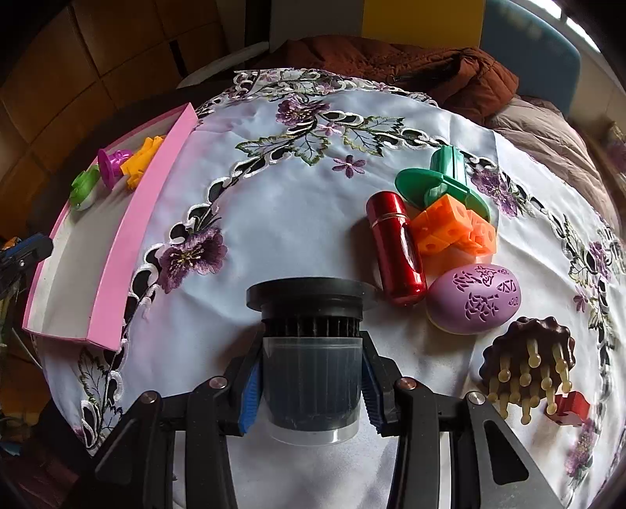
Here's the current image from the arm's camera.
Prompt: Which of these is closer to the viewer: the purple egg located at (475, 300) or the dark cylindrical filter located at (311, 352)? Use a full sentence.
Response: Between the purple egg located at (475, 300) and the dark cylindrical filter located at (311, 352), the lens is nearest to the dark cylindrical filter.

Prompt: Tell me how far into the scene the flowered cloth located at (282, 204) sits, measured from the camera. Use a full sentence.
Response: The flowered cloth located at (282, 204) is at a depth of 16.6 cm.

Prompt: From this vantage point, how far off is the box located at (114, 255)? Use a full sentence.
Response: The picture puts the box located at (114, 255) at a depth of 12.3 cm.

Prompt: will need to grip the dark cylindrical filter located at (311, 352), how wide is it
Use a full sentence.
Response: The width of the dark cylindrical filter located at (311, 352) is 4.0 cm.

